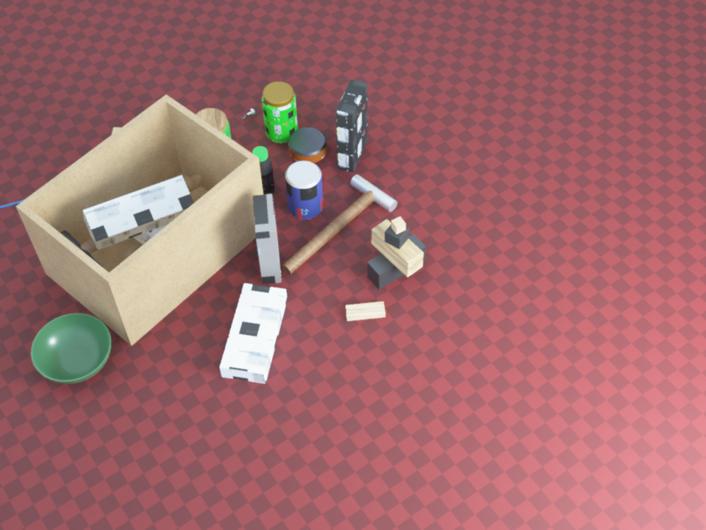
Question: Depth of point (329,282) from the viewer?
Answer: 2.1 m

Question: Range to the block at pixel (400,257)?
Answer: 2.0 m

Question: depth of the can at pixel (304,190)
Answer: 2.1 m

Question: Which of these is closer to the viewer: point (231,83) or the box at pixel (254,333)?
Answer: the box at pixel (254,333)

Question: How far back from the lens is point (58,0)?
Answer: 2.6 m

